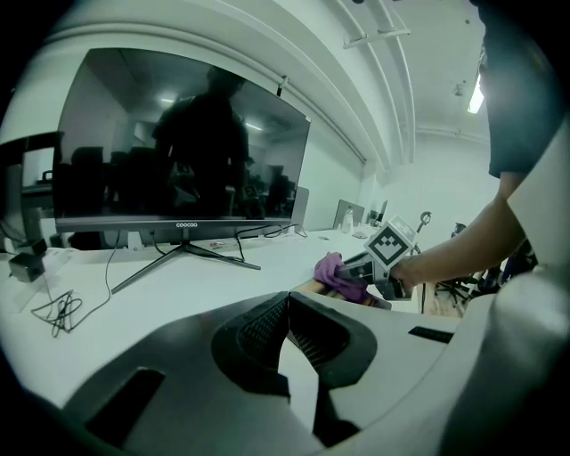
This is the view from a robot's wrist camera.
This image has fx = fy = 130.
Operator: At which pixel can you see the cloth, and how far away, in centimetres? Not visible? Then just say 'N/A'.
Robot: (327,268), 31.7 cm
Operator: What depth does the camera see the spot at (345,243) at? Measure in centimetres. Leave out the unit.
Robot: 71.2
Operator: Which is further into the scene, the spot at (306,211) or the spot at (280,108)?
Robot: spot at (306,211)
